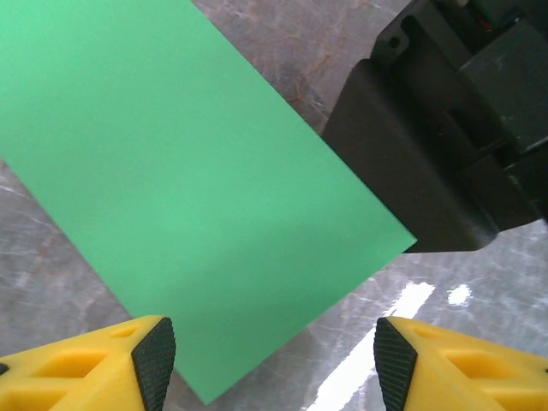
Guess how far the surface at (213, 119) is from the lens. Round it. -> approximately 4 inches
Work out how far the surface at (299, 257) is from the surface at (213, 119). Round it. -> approximately 2 inches
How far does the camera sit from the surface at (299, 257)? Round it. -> approximately 4 inches
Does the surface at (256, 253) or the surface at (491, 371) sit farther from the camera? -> the surface at (256, 253)
